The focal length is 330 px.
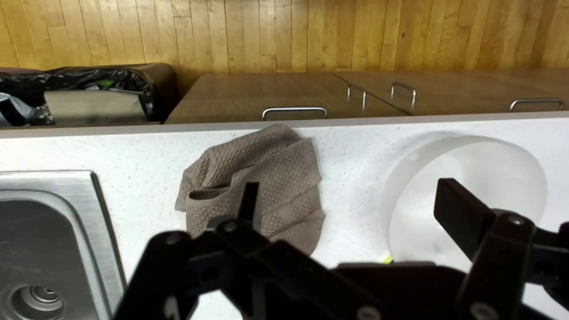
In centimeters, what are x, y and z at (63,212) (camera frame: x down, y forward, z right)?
(6.4, 40.2, -27.4)

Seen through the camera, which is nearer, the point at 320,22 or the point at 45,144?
the point at 45,144

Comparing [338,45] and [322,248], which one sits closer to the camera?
[322,248]

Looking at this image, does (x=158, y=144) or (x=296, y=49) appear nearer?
(x=158, y=144)

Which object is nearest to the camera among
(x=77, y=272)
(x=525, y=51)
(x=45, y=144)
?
(x=45, y=144)

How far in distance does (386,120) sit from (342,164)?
83mm

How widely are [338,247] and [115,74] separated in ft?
1.795

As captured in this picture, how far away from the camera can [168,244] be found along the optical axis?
0.344ft

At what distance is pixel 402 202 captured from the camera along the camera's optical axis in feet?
1.458

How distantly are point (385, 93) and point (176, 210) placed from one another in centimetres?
55.9

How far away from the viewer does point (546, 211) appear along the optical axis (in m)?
0.508

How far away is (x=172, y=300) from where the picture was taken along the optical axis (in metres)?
0.085

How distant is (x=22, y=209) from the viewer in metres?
0.399

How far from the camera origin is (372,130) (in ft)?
1.371

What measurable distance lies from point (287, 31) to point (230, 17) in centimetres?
19.8

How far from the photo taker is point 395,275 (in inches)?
3.69

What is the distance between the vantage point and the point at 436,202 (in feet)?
0.535

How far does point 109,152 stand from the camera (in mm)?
385

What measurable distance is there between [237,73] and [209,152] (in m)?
0.827

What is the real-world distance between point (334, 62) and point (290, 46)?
17.0cm

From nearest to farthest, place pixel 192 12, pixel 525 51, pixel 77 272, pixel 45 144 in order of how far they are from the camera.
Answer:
1. pixel 45 144
2. pixel 77 272
3. pixel 192 12
4. pixel 525 51

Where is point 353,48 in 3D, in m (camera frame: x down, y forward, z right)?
(-0.402, 1.173, 0.240)

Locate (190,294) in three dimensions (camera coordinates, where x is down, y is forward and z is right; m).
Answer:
(0.045, 0.109, -0.032)
